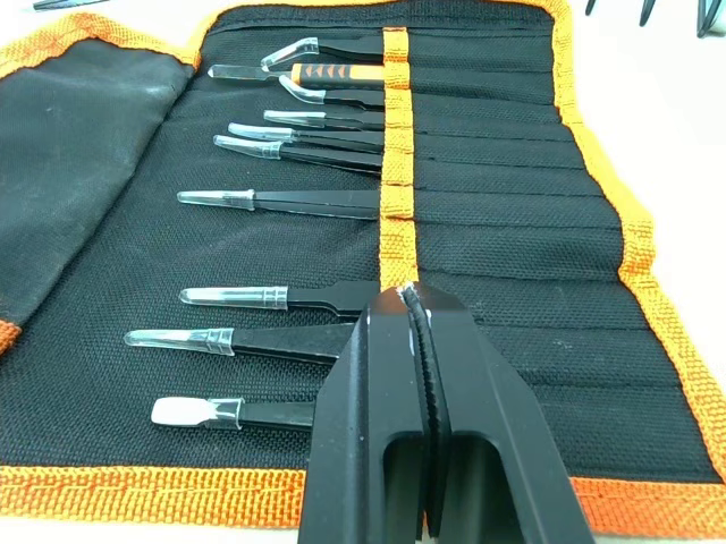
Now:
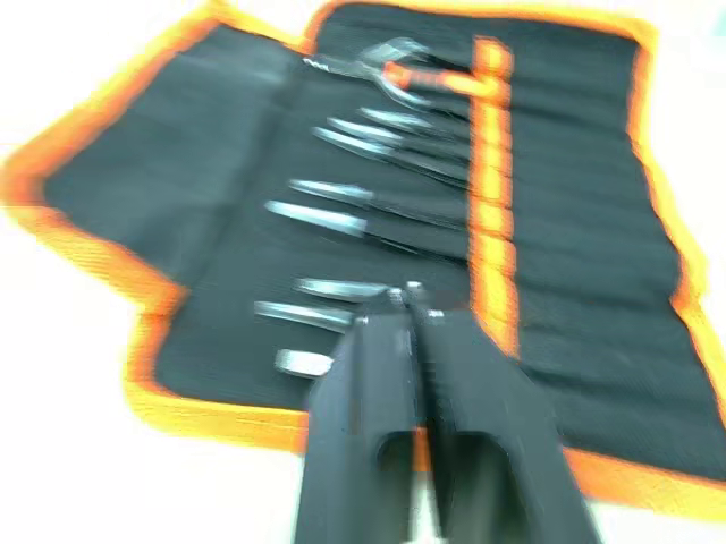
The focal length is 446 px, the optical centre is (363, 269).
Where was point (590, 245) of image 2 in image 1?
[517, 220]
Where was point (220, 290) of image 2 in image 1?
[80, 324]
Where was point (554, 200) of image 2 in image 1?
[474, 177]
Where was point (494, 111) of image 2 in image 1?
[401, 96]
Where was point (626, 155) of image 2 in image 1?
[554, 124]
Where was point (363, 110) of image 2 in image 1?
[260, 112]
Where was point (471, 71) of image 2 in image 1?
[379, 59]
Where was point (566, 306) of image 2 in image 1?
[493, 291]
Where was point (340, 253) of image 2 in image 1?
[228, 264]
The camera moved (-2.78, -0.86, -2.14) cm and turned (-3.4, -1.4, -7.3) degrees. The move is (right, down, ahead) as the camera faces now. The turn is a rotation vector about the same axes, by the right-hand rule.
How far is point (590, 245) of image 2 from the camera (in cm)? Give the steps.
In image 1: (517, 220)
Lens distortion: small
With the camera's turn undone = (517, 220) rotated by (3.4, 1.4, 7.3) degrees = (537, 214)
Shift in x = 537 - 590 = -53 px
Pixels from centre = 537 - 363 = 174 px
Depth = (focal length * move right - pixels from centre * move ahead) / shift = (446 * (-2.78) - 174 * (-2.14)) / (-53) = (-1239.88 - (-372.36)) / (-53) = -867.52 / (-53) = 16.4 cm
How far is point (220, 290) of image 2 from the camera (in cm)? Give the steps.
In image 1: (80, 324)
Lens distortion: small
With the camera's turn undone = (80, 324) rotated by (3.4, 1.4, 7.3) degrees = (93, 262)
Shift in x = 93 - 220 = -127 px
Pixels from centre = 93 - 363 = -270 px
Depth = (focal length * move right - pixels from centre * move ahead) / shift = (446 * (-2.78) - (-270) * (-2.14)) / (-127) = (-1239.88 - 577.8) / (-127) = -1817.68 / (-127) = 14.3 cm
